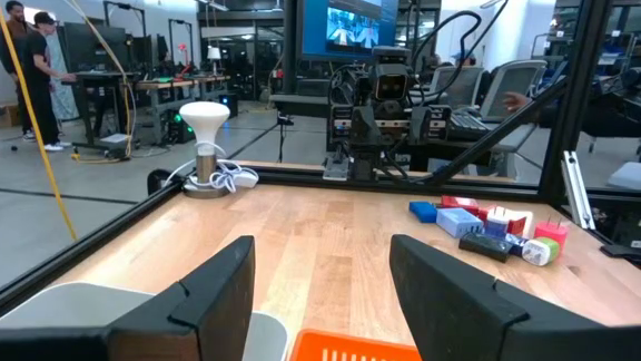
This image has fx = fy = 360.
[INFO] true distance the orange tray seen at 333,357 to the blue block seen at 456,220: 370 mm.
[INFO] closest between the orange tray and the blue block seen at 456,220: The orange tray.
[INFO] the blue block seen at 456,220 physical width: 66 mm.
